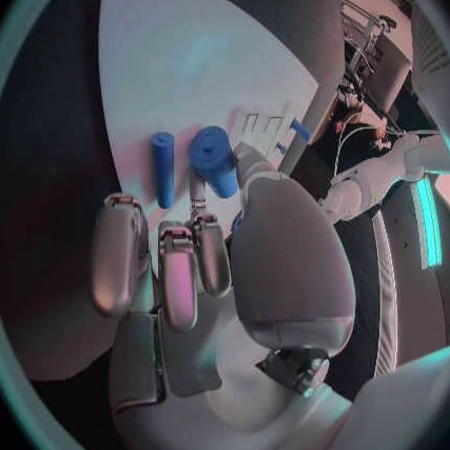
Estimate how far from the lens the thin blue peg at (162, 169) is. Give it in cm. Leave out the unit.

8.5

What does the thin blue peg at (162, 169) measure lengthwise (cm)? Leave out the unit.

4.8

